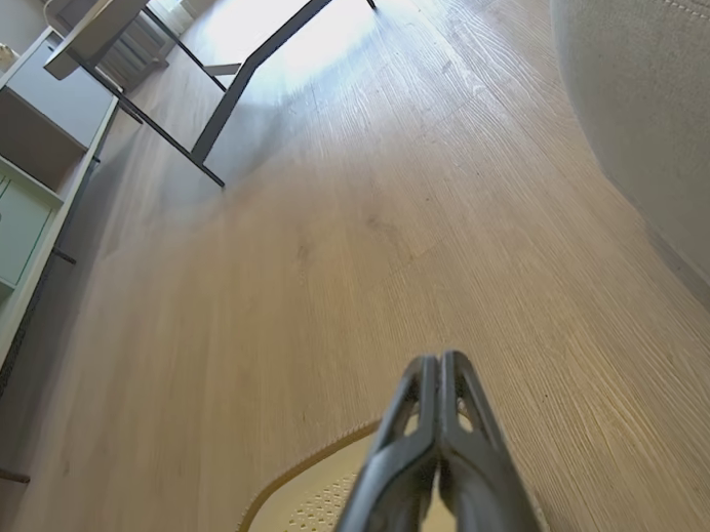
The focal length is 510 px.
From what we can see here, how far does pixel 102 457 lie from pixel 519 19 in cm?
121.6

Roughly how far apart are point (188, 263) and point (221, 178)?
30.0cm

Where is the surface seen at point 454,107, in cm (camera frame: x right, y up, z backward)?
(18.8, 30.3, -95.6)

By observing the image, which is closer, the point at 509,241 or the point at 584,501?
the point at 584,501

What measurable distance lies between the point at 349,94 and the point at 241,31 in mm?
1307

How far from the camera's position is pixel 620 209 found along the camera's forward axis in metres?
0.58

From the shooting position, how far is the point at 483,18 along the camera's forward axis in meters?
1.07

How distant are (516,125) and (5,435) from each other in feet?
5.13

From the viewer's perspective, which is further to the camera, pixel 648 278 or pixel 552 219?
pixel 552 219

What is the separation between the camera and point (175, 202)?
5.351 feet

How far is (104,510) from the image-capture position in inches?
38.52

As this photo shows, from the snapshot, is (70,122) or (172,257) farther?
(70,122)

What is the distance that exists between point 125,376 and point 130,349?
0.279 feet

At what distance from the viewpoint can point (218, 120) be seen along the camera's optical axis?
4.903 ft

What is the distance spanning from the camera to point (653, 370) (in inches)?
17.94

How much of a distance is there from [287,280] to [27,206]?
1130mm

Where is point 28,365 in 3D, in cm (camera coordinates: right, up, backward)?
(-100.0, -31.0, -169.3)

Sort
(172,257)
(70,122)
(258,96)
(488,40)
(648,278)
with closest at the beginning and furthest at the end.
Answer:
1. (648,278)
2. (488,40)
3. (172,257)
4. (258,96)
5. (70,122)

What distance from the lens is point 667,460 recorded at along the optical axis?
1.333 ft

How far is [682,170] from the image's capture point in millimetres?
282

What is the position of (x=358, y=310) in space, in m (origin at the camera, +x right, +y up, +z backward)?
(0.006, -0.071, -0.809)

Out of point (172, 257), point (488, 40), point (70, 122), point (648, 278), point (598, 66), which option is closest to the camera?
point (598, 66)

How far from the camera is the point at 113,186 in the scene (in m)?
2.20
